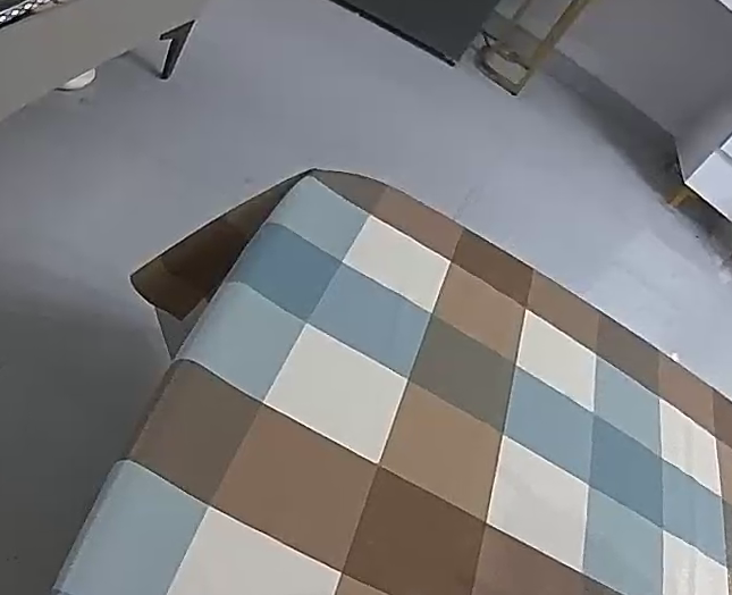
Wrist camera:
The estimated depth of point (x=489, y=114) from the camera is 1.65 m.
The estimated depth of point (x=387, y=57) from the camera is 1.61 m.
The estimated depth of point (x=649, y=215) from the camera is 1.72 m.
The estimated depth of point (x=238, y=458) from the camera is 0.29 m.
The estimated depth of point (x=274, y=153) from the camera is 1.12 m.
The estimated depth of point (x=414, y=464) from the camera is 0.33 m.
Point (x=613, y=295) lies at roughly 1.32 m from the camera.
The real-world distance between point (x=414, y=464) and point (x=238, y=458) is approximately 0.09 m.
